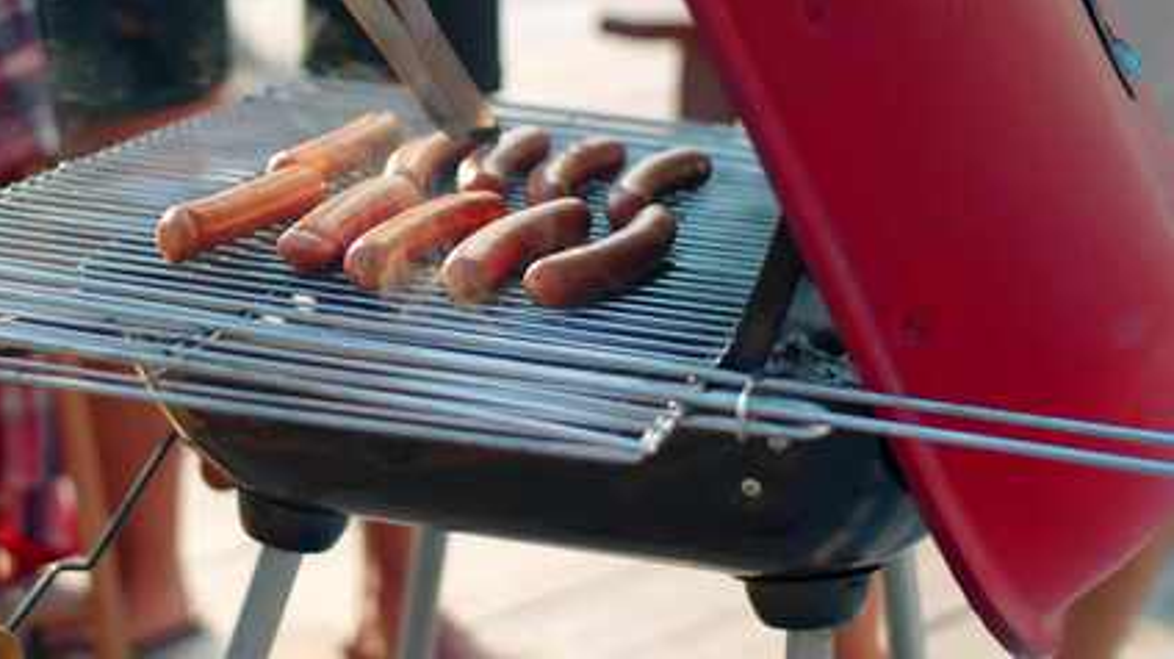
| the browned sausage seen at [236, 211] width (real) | 0.03 m |
